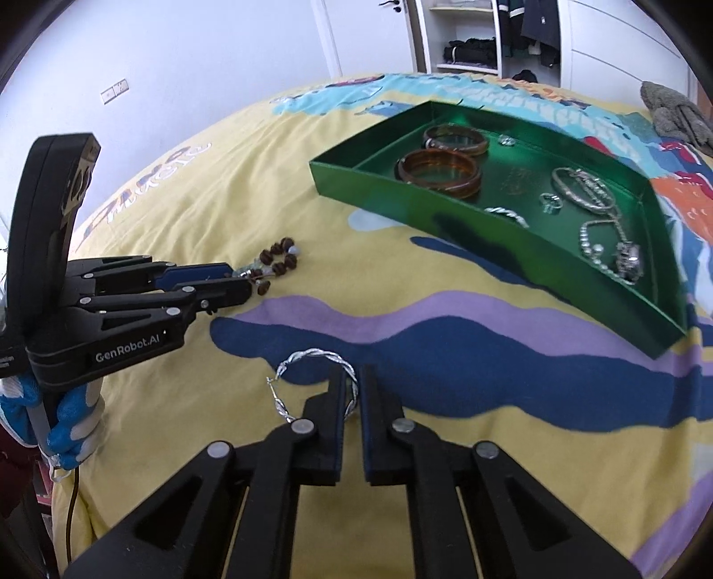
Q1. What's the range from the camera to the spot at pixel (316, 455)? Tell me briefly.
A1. The distance between the lens and the spot at pixel (316, 455) is 6.5 cm.

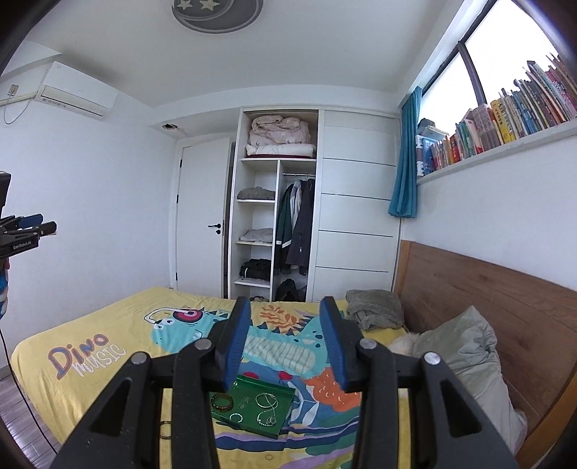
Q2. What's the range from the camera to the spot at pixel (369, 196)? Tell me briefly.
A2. The distance between the lens and the spot at pixel (369, 196) is 169.6 cm.

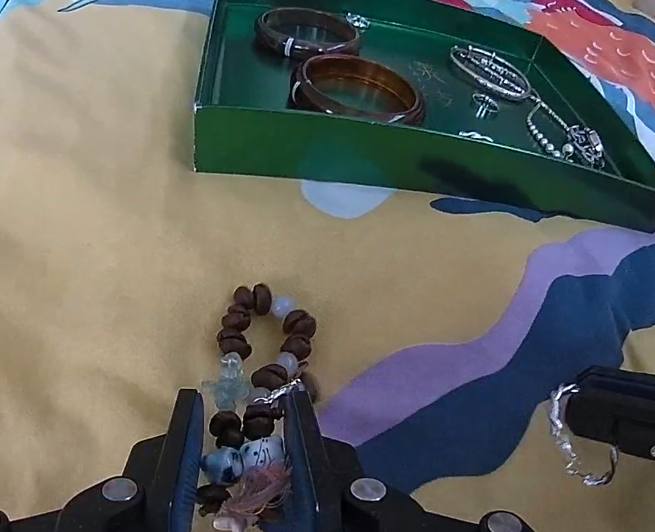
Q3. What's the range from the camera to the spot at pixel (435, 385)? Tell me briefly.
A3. The distance between the lens and the spot at pixel (435, 385) is 15.1 cm.

